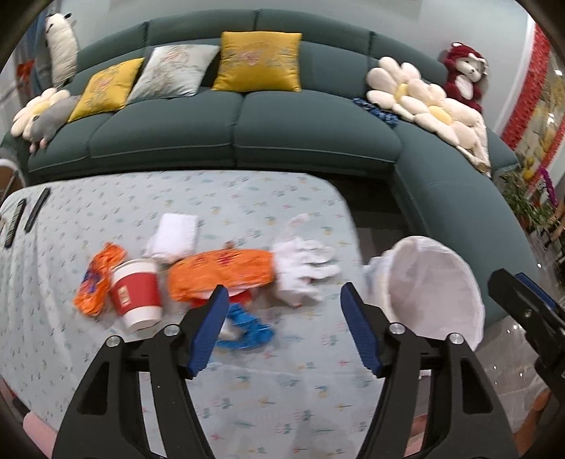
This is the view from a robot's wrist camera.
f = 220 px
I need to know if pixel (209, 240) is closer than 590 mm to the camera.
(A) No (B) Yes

(B)

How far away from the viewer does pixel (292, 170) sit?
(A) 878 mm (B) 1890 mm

(A)

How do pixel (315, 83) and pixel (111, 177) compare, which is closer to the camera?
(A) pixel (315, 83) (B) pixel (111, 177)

(B)

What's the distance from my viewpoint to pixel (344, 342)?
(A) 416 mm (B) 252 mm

(B)

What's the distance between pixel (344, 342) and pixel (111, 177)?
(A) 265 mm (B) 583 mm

(B)

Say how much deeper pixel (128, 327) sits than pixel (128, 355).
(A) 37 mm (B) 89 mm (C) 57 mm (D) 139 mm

(D)

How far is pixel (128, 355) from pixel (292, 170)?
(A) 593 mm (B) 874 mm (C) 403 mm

(B)

